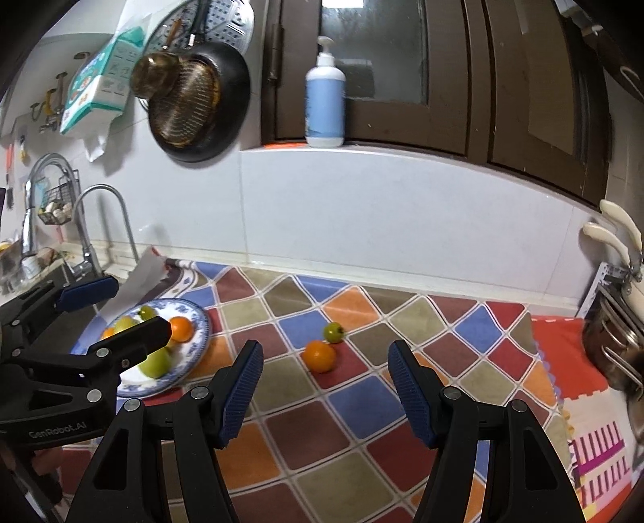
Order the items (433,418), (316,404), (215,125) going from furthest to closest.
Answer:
(215,125)
(316,404)
(433,418)

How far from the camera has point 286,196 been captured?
0.364 metres

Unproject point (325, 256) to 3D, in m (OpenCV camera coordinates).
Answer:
(0.001, -0.032, 0.402)

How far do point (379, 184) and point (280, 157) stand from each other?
0.150 m

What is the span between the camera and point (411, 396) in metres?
0.081

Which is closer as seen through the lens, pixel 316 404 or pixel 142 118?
pixel 316 404

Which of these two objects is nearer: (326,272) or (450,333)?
(450,333)

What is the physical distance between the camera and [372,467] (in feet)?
0.578

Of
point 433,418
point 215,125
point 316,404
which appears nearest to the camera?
point 433,418

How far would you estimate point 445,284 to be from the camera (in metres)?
0.372

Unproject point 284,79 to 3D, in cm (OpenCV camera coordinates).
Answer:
(-7.0, -33.9, 32.2)

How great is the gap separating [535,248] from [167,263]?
70.2 centimetres

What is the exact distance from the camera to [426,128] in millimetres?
326

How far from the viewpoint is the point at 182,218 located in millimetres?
422

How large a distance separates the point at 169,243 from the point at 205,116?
294 millimetres

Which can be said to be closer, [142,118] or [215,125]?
[215,125]

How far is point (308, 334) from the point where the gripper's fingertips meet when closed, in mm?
215

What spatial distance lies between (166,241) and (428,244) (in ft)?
1.692

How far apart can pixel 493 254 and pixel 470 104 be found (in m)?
0.257

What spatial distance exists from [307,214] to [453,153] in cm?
26.5

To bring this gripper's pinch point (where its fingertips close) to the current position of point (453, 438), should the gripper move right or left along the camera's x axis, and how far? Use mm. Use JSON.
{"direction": "right", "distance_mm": 35}

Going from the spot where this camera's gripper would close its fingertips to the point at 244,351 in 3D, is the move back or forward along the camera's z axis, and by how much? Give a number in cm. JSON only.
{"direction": "back", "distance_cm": 3.0}

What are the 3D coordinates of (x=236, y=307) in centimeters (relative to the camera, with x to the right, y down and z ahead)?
(-14.6, 5.0, 38.6)

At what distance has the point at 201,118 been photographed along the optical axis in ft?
0.914

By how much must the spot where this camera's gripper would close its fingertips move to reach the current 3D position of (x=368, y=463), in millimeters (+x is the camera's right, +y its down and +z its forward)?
(39, 138, 51)

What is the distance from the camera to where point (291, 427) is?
0.706 ft

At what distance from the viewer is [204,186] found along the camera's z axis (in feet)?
1.244
